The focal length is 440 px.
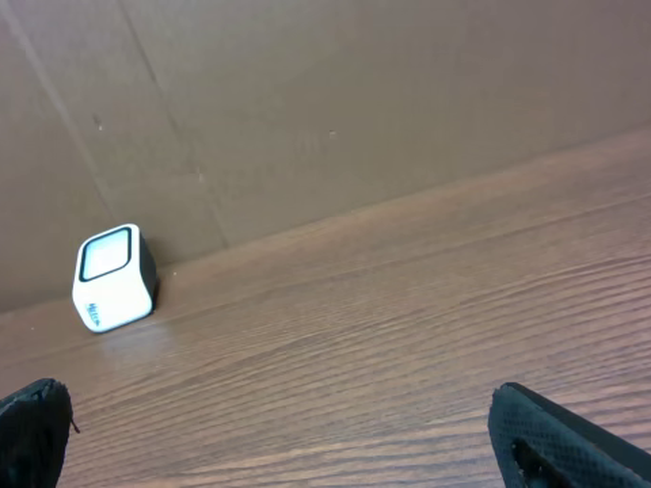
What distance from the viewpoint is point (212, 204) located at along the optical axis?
24.66 inches

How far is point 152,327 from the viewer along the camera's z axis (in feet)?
1.677

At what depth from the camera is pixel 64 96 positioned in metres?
0.549

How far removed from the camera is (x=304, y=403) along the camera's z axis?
34.6 cm

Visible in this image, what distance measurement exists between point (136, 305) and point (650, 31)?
27.33 inches

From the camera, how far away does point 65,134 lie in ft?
1.876

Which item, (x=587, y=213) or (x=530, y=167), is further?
(x=530, y=167)

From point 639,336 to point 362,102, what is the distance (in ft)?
1.272

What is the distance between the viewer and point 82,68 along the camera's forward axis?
0.534 m

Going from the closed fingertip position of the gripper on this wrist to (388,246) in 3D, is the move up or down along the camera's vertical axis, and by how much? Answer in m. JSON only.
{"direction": "up", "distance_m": 0.032}

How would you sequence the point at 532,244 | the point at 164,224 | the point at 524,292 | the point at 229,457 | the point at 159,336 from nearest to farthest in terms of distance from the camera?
the point at 229,457
the point at 524,292
the point at 532,244
the point at 159,336
the point at 164,224

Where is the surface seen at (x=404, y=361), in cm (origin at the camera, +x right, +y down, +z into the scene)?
(6.2, 9.3, 35.8)

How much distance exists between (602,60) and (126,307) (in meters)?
0.654

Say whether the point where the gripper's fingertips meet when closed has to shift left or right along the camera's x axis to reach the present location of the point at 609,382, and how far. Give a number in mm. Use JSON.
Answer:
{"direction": "right", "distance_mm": 188}

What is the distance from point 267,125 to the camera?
0.579m

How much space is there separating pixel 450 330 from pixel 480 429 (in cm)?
9.8

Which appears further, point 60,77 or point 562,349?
point 60,77

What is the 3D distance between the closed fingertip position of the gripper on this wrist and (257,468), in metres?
0.246

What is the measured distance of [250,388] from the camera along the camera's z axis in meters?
0.377

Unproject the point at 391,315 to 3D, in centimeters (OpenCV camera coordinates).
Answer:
(5.9, 6.5, 41.2)

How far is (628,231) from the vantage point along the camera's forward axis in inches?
16.80

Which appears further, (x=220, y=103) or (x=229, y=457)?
(x=220, y=103)

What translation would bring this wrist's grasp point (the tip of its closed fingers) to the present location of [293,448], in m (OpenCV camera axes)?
(-0.013, 0.110, 0.217)

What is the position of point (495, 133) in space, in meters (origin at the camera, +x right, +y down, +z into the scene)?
(0.220, -0.144, 0.595)

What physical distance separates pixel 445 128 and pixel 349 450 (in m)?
0.435

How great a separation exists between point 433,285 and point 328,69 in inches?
11.81

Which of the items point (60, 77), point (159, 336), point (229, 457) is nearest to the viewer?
point (229, 457)
